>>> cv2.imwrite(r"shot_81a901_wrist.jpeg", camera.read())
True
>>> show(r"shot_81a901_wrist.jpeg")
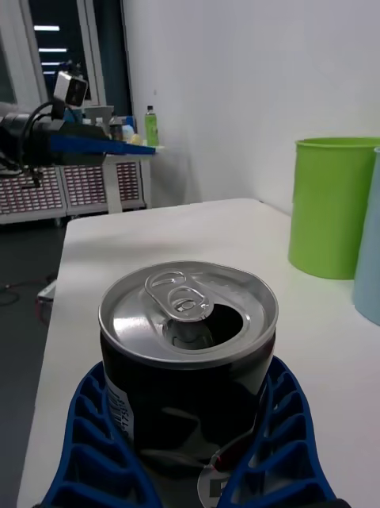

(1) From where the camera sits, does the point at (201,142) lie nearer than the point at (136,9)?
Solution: yes
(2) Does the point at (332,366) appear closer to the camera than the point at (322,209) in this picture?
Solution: yes
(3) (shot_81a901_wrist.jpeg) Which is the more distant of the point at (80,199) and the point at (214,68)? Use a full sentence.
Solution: Checking the point at (80,199) against the point at (214,68), the farther from the camera turns out to be the point at (80,199).
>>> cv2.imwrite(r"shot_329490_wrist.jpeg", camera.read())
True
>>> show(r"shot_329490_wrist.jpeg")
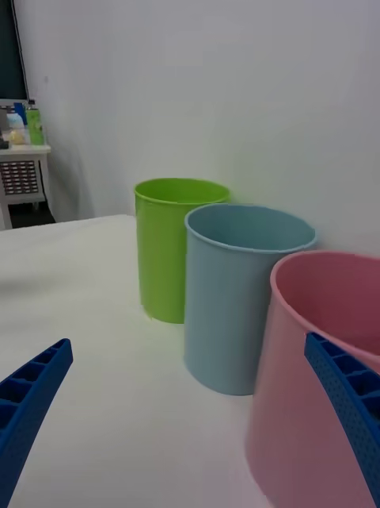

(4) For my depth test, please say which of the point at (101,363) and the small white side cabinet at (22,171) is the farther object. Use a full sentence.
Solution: Between the point at (101,363) and the small white side cabinet at (22,171), the greater distance from the camera belongs to the small white side cabinet at (22,171).
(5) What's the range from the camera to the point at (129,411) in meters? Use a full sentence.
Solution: Looking through the camera, the point at (129,411) is about 0.39 meters away.
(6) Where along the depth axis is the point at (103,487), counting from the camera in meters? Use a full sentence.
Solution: The range from the camera to the point at (103,487) is 0.31 meters.
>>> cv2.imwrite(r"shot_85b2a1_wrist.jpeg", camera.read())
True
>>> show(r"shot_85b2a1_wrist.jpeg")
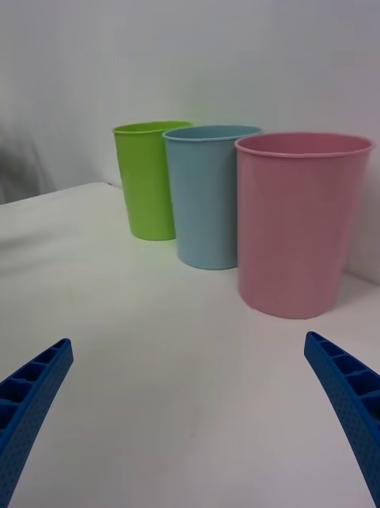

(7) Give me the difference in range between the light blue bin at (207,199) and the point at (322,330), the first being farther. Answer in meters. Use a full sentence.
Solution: With the point at (322,330) set to zero depth, the light blue bin at (207,199) sits at 0.08 meters.
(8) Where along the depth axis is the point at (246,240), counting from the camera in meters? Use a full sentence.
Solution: The camera sees the point at (246,240) at a depth of 0.42 meters.
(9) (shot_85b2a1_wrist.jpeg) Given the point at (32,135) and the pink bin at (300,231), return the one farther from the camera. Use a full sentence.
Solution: Checking the point at (32,135) against the pink bin at (300,231), the farther from the camera turns out to be the point at (32,135).
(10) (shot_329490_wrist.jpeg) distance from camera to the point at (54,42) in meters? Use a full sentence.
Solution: Seen from the camera, the point at (54,42) lies at a depth of 1.64 meters.
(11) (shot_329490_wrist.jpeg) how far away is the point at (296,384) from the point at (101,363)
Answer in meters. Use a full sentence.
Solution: The point at (101,363) and the point at (296,384) are 0.31 meters apart.
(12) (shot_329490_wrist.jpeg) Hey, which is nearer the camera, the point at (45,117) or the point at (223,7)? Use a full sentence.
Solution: Of the two, the point at (45,117) and the point at (223,7), the one nearest the camera is the point at (223,7).
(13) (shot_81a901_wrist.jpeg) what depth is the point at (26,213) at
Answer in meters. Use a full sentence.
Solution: Measured from the camera, the point at (26,213) is 3.35 meters away.
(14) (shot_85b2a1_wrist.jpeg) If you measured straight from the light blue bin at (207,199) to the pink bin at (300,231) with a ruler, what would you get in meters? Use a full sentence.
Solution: The actual distance between the light blue bin at (207,199) and the pink bin at (300,231) is close to 0.17 meters.
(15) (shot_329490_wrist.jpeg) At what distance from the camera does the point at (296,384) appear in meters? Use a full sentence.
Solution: The point at (296,384) has a depth from the camera of 0.24 meters.
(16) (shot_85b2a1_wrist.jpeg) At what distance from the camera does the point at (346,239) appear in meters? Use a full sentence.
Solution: The point at (346,239) sits 0.40 meters from the camera.
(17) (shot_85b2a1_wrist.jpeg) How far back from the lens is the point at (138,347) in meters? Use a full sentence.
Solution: The point at (138,347) lies at roughly 0.40 meters from the camera.
